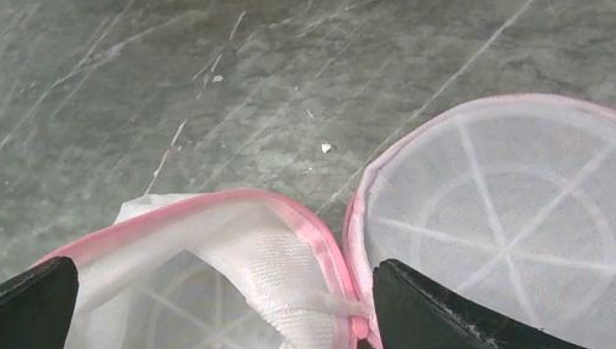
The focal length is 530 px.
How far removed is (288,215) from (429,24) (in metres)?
0.163

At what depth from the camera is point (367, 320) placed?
254 millimetres

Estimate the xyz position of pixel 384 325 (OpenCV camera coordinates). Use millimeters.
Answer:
(19, 39, 138)

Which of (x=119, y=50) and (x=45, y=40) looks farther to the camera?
(x=45, y=40)

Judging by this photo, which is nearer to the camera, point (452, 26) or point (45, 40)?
point (452, 26)

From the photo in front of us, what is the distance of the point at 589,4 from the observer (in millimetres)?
324

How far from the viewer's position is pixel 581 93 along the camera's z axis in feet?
0.992

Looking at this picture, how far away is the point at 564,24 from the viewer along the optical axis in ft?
1.060

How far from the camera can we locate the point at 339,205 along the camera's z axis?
318 mm

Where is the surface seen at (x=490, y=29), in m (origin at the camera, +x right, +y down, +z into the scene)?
(0.109, -0.087, 0.337)

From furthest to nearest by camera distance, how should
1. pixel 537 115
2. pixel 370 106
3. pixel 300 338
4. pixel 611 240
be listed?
pixel 370 106
pixel 537 115
pixel 611 240
pixel 300 338

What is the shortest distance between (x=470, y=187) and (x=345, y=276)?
0.086 metres

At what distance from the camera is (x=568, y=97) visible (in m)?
0.282

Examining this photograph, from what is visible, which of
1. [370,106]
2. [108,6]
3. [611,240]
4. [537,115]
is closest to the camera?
[611,240]

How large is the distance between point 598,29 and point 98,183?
13.41 inches

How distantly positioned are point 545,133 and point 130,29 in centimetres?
34.2

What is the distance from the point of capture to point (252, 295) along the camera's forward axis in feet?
0.792

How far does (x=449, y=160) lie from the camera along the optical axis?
0.297m

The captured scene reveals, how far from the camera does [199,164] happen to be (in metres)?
0.365

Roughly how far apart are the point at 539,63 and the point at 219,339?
24.2cm

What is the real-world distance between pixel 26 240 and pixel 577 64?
39.4 cm

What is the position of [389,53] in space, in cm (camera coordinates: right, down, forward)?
(5.1, -7.7, 35.3)

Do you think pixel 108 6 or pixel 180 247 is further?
pixel 108 6
